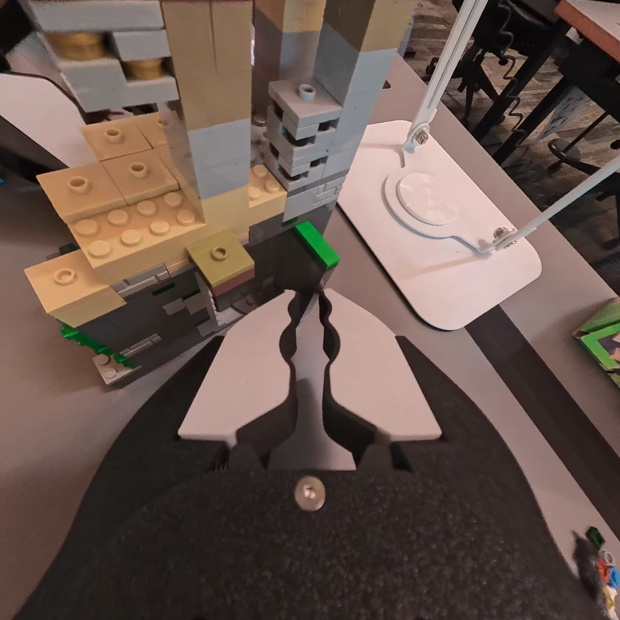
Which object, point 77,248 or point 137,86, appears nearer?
point 137,86

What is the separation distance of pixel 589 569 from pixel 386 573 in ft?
0.716

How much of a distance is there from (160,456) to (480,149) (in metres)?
0.425

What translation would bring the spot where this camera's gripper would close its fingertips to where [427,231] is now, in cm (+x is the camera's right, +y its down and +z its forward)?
(10.4, -6.1, 8.6)

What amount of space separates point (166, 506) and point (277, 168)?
98 millimetres

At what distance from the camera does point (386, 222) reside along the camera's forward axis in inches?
9.09

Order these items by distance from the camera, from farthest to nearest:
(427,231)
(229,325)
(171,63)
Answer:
(427,231) > (229,325) > (171,63)

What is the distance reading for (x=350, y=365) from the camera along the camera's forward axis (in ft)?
0.271

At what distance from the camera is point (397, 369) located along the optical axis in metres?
0.081

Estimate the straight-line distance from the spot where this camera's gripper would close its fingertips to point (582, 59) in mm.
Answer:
1583

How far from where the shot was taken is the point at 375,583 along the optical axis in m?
0.039

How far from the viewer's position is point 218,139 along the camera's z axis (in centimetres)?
6.4

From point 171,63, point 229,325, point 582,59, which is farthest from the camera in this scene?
point 582,59

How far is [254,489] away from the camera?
0.050 m

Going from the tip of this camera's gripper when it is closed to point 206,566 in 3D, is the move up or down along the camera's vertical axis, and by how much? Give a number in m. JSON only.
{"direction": "down", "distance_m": 0.049}

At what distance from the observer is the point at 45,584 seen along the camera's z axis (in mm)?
42

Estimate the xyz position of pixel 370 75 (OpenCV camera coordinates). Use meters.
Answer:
(0.017, -0.066, 0.073)

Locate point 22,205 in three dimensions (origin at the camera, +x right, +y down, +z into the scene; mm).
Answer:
(-189, -69, 171)

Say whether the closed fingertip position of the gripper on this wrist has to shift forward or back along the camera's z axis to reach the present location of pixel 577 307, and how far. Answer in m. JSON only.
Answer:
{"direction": "forward", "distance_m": 0.100}

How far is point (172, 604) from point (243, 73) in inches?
3.73

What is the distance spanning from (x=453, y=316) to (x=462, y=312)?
0.010 m

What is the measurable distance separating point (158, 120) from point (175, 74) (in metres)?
0.050

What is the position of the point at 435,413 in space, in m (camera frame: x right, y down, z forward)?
(0.033, 0.027, 0.068)

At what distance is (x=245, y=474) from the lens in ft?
0.171

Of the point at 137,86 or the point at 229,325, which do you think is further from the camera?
the point at 229,325

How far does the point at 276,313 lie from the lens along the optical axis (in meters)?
0.107

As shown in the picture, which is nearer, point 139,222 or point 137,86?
point 137,86
